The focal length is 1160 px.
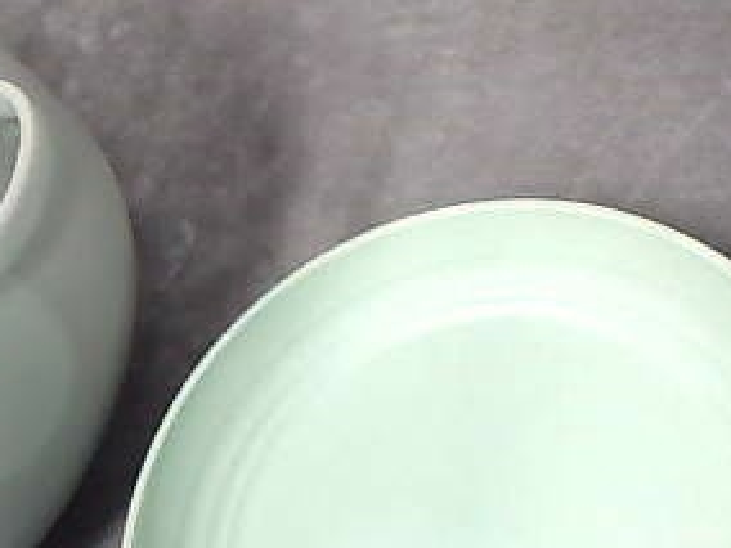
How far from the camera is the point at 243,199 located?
424mm

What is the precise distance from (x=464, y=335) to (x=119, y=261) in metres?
0.113

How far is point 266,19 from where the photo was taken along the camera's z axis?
467mm

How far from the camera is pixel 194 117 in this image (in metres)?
0.455

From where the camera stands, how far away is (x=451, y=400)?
34.4 cm

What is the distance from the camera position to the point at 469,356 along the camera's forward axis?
34.8 cm

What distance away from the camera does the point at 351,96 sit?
42.9 cm

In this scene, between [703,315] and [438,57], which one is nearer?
[703,315]

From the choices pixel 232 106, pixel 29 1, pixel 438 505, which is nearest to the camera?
pixel 438 505

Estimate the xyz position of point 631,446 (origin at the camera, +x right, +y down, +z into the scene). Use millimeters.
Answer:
(71, 47, 317)

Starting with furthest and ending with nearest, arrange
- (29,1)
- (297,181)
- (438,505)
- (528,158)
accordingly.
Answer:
1. (29,1)
2. (297,181)
3. (528,158)
4. (438,505)

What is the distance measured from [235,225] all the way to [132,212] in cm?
4.9

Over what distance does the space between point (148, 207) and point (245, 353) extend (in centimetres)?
10.5

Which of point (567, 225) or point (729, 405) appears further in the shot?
point (567, 225)

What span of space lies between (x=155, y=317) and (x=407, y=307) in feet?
0.334

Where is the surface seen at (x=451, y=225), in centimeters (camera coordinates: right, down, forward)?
(2.5, -1.4, 35.2)

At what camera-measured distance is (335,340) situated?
1.190 ft

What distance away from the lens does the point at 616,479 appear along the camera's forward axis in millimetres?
314

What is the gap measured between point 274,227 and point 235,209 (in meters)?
0.020

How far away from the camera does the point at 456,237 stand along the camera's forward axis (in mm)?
353

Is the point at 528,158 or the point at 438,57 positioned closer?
the point at 528,158

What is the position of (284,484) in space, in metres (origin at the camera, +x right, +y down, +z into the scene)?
(-0.024, 0.065, 0.350)
